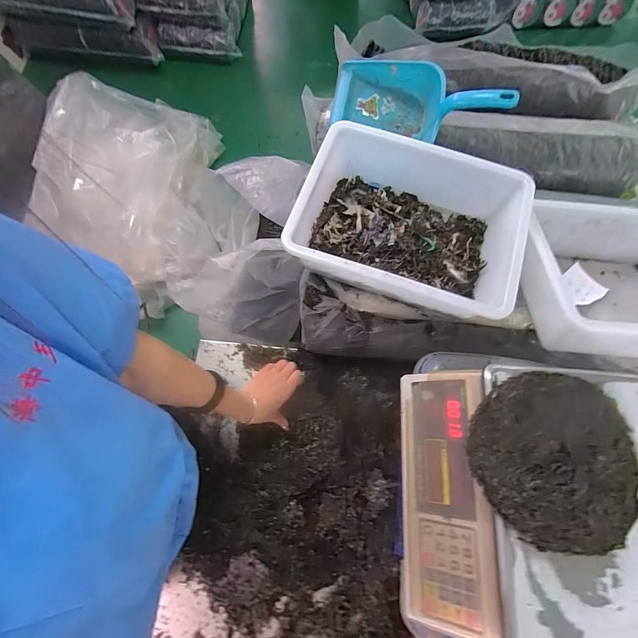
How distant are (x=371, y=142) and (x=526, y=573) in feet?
2.090

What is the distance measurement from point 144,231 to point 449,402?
1.244 m

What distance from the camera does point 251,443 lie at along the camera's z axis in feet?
2.239

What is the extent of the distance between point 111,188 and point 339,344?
126.4 cm

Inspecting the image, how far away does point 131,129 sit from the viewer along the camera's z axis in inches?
58.04

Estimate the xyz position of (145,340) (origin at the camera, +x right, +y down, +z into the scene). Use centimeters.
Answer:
(-19.8, 2.5, 39.6)

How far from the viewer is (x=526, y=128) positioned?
730mm

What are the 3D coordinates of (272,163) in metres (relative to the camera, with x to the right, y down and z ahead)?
(-0.130, -0.434, 0.966)

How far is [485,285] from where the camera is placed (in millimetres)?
572

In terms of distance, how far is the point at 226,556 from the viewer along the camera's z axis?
2.047 feet

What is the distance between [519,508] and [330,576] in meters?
0.395

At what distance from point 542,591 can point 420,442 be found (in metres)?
0.201

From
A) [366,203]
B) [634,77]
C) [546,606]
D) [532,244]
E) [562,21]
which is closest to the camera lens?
[546,606]

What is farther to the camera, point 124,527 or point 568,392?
point 568,392

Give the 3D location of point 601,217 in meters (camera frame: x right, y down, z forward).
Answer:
(0.498, -0.179, 0.610)

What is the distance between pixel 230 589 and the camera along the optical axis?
616mm

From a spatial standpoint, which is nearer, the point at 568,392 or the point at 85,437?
the point at 85,437

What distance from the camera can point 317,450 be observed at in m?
0.656

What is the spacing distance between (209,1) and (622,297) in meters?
2.097

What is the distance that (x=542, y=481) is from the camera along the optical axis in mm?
404

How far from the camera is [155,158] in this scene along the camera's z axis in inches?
57.23

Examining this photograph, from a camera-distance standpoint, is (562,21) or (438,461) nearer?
(438,461)

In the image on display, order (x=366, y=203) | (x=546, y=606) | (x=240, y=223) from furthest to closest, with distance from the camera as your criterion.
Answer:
(x=240, y=223)
(x=366, y=203)
(x=546, y=606)
